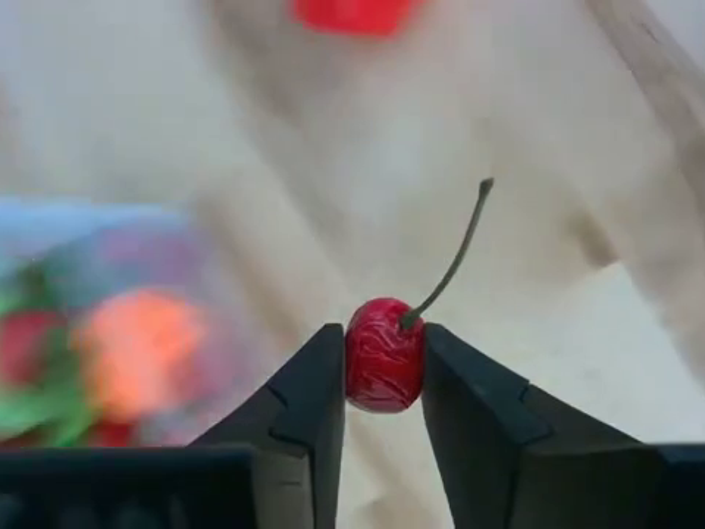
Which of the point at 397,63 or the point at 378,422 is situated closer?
the point at 397,63

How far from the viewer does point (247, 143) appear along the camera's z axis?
0.19 meters

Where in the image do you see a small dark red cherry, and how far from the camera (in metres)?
[384, 357], 0.098 metres

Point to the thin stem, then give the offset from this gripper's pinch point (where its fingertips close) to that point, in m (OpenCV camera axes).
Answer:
[457,252], offset (0.030, -0.023, 0.071)

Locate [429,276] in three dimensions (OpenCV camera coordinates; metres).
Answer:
(0.030, 0.005, 0.185)

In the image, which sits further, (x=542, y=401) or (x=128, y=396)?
(x=128, y=396)

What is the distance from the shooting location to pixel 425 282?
0.18 m

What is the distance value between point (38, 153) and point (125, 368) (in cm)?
10.7

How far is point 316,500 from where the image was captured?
0.06m

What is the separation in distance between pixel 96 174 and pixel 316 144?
99 millimetres

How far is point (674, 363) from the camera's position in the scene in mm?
173

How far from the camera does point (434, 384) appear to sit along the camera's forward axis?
92 mm

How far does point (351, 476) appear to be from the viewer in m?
0.21

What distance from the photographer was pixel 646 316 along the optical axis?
0.17m

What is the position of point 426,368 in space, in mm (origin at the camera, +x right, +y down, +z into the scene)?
(15, 21, 98)

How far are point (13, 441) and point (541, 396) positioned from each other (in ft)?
0.72

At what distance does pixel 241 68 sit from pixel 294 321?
0.10 meters

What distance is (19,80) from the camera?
20.2 centimetres

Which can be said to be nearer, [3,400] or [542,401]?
[542,401]
